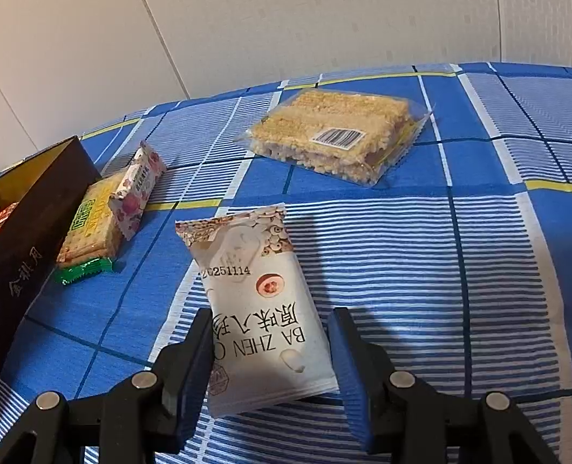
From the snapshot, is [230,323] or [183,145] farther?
[183,145]

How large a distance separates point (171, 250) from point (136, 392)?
4.97 inches

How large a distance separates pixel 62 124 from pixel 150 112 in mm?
253

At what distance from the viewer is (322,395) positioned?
0.357 ft

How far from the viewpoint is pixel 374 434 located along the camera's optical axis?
0.063m

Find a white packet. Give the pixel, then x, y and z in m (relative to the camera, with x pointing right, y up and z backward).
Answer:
(258, 305), at (-0.010, -0.027, -0.119)

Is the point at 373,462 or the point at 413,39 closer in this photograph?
the point at 373,462

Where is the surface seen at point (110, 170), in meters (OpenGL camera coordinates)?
(-0.175, 0.062, -0.296)

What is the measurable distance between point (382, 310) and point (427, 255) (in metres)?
0.033

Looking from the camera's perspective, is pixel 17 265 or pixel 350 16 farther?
pixel 350 16

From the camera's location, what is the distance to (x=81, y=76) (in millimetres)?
388

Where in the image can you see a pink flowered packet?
(136, 187)

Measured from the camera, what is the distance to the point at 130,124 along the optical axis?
36.3 cm

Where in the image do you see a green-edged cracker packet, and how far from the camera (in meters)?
[90,235], 0.195 meters

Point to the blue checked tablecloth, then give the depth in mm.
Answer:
(522, 284), 111 mm

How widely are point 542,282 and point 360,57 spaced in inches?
11.85

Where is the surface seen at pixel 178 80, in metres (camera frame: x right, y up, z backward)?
(-0.137, 0.196, -0.381)

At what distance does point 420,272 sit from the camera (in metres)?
0.133

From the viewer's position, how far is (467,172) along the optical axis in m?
0.165

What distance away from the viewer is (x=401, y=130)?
7.27 inches

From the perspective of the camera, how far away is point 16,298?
0.573ft
